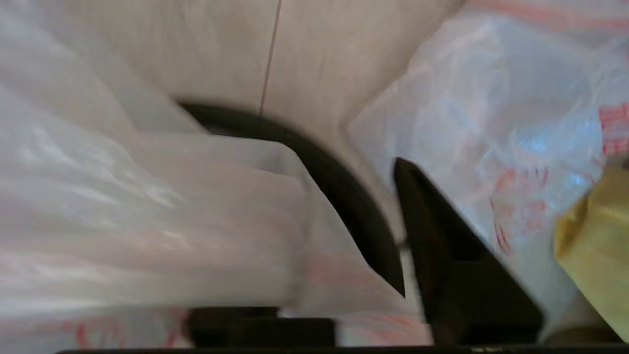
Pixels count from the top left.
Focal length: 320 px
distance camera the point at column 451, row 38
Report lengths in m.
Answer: I'd say 0.348 m.
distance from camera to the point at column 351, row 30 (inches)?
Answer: 16.6 in from the camera.
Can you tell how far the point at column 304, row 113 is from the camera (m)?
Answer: That's 0.443 m.
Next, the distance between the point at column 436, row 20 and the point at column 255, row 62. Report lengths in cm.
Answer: That's roughly 25.0 cm.
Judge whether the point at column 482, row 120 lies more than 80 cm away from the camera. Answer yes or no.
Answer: no
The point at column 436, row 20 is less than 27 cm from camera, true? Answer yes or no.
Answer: no
